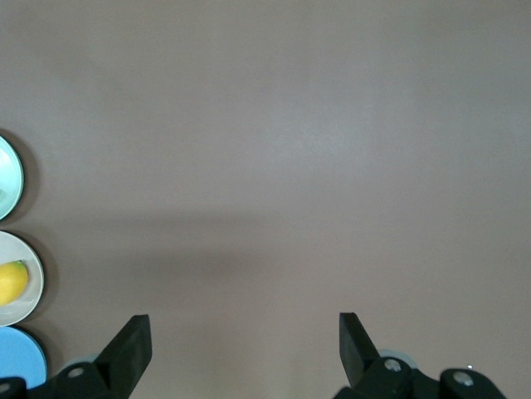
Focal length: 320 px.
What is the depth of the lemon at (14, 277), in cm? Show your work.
True span ≈ 7.3 cm
Endpoints: (14, 262), (14, 300)
Span in the image = 300 - 262 = 38 px
Distance from the camera = focal length * true span / span in the image = 320 * 7.3 / 38 = 61.5 cm
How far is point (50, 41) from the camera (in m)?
0.58
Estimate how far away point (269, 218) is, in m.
0.62
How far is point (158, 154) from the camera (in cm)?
60.4
